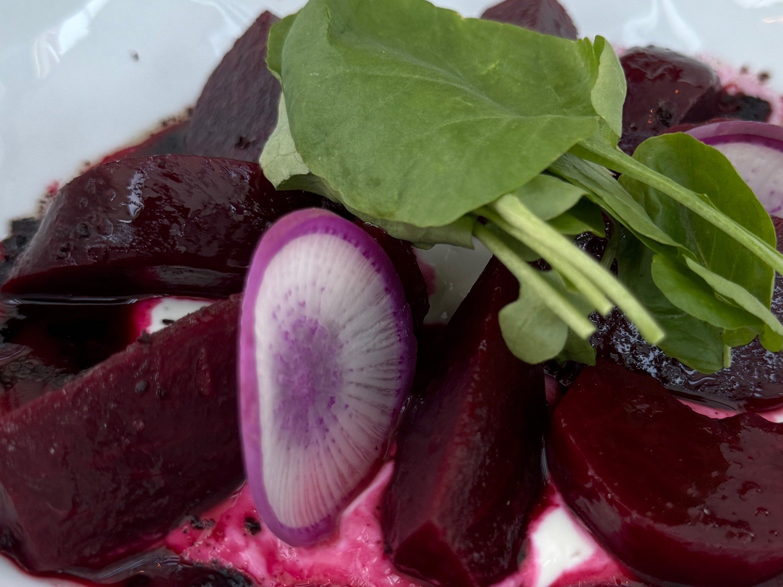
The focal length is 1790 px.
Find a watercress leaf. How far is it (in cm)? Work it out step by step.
Position in the image: (426, 103)
Edges: (283, 82), (598, 127)
Apparent size = √((598 - 283)² + (127 - 82)²) = 318 px
Actual size ≈ 4.2 cm
Distance from the camera = focal length · actual size / apparent size = 1790 · 4.2 / 318 = 23.6 cm
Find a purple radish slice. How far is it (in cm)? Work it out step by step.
Position in the image: (319, 369)
Edges: (304, 543), (332, 215)
Apparent size = √((332 - 304)² + (543 - 215)²) = 329 px
Actual size ≈ 4.3 cm
Distance from the camera = focal length · actual size / apparent size = 1790 · 4.3 / 329 = 23.4 cm
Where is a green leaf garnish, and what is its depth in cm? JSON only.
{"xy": [525, 175], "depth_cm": 21.9}
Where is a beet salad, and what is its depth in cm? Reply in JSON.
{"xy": [481, 430], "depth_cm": 23.4}
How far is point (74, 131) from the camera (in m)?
0.295
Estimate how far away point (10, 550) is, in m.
0.225
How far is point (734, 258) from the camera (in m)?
0.234
